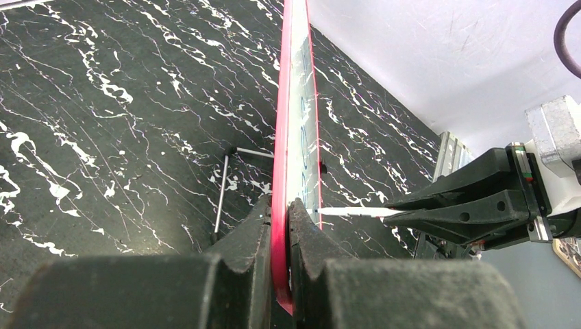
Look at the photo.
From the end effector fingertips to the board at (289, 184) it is 1.7 cm.
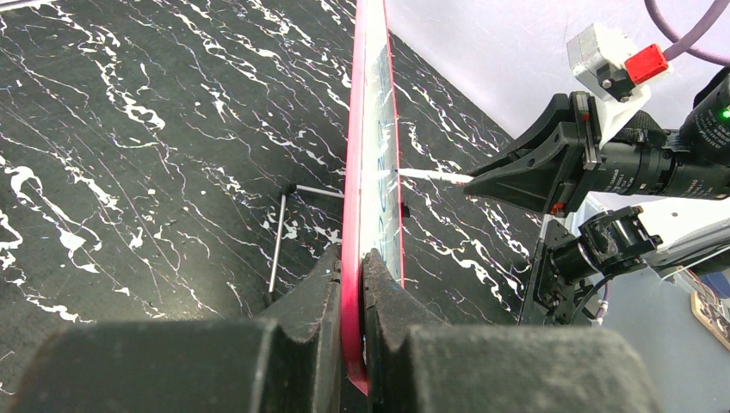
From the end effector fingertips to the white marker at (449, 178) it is 26.7 cm.
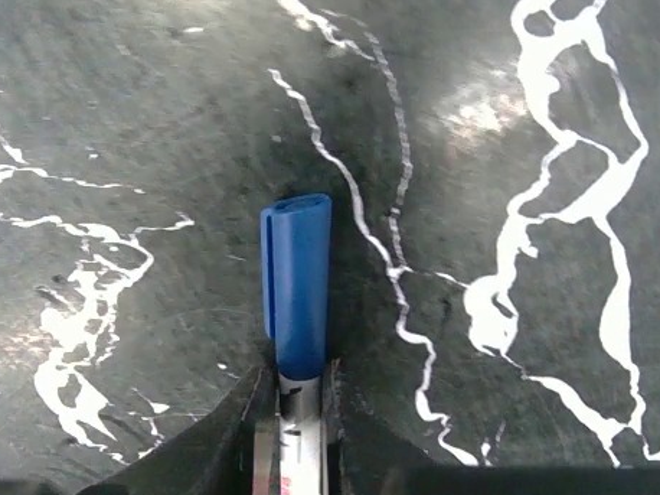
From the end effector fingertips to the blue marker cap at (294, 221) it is 4.4 cm.
